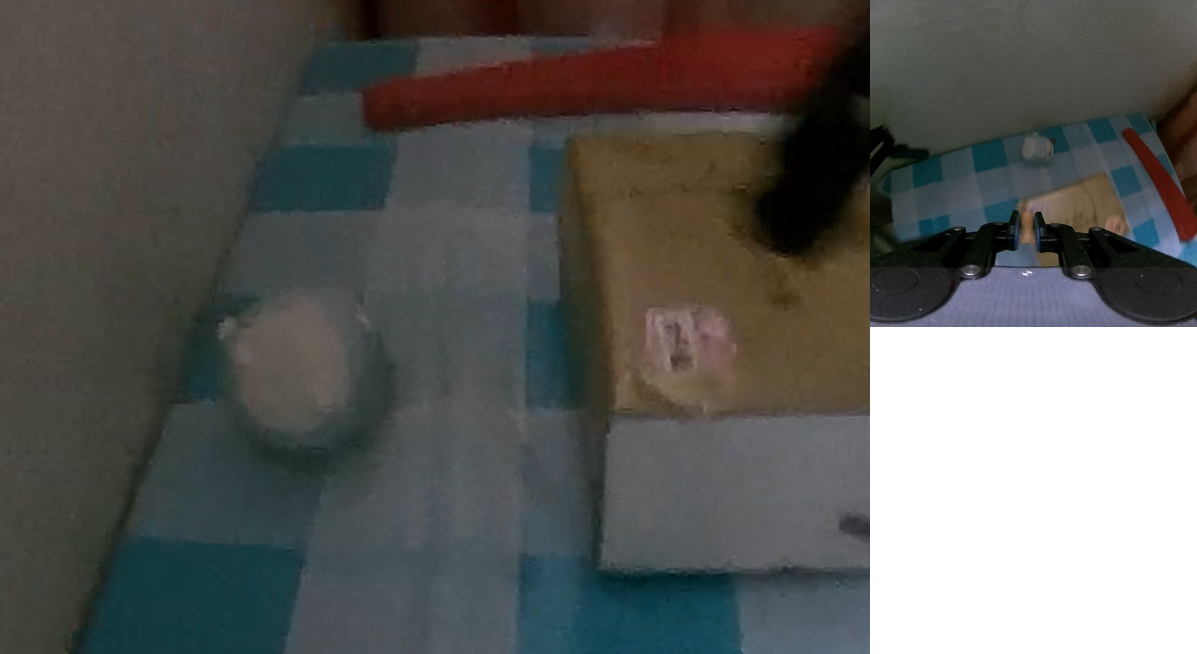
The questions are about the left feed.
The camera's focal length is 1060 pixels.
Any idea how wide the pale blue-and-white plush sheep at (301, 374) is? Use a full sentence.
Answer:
The width across the pale blue-and-white plush sheep at (301, 374) works out to 4.5cm.
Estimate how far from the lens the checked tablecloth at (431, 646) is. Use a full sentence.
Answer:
From where the picture was taken, the checked tablecloth at (431, 646) is about 24.8cm away.
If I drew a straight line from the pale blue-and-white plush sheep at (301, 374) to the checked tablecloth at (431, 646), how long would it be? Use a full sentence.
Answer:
The distance of the pale blue-and-white plush sheep at (301, 374) from the checked tablecloth at (431, 646) is about 7.8cm.
